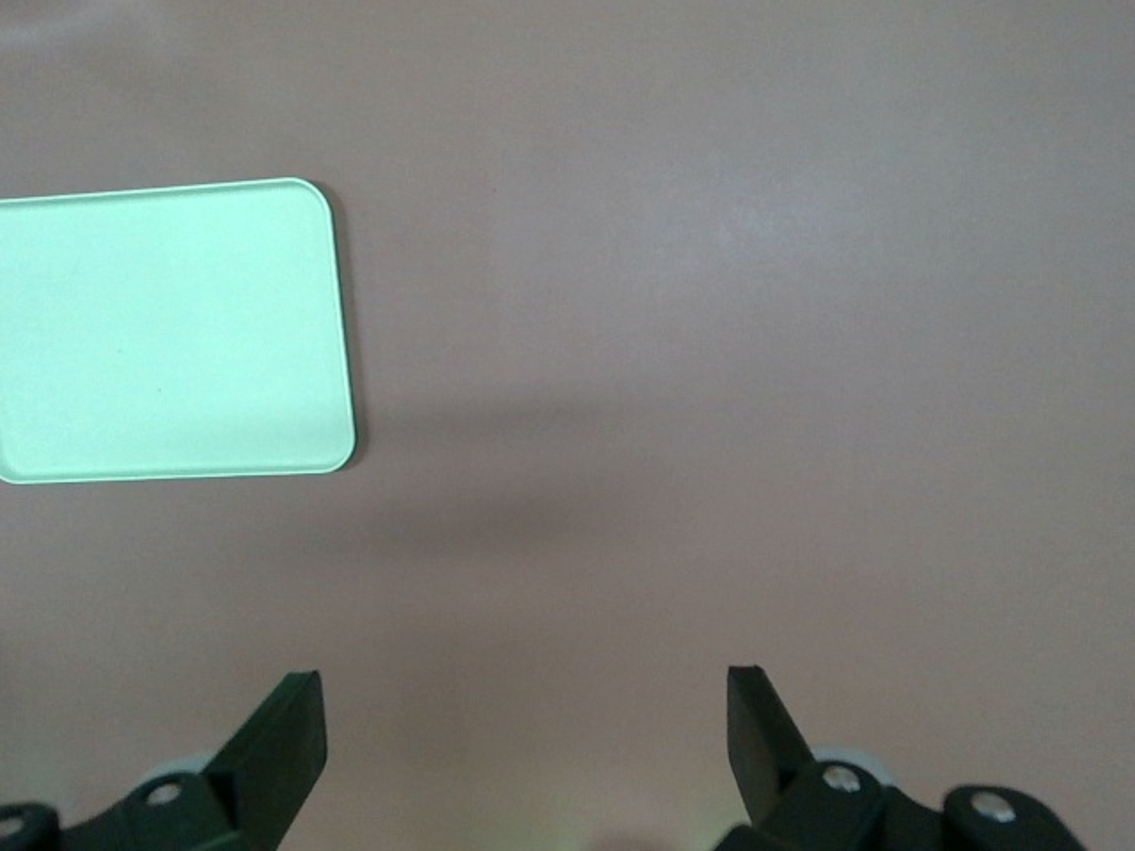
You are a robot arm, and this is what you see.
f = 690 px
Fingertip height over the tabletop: 46 cm
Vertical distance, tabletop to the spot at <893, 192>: 0 cm
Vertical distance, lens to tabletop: 61 cm
